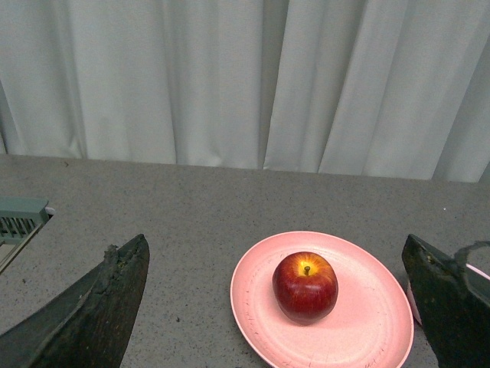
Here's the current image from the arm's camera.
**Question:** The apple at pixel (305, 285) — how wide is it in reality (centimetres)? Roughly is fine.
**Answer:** ~7cm

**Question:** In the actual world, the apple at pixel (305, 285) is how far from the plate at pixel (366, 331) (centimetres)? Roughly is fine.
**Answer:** ~11cm

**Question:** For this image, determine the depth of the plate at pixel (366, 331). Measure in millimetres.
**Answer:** ~373mm

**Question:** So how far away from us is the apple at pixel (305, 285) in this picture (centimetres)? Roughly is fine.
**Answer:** ~34cm

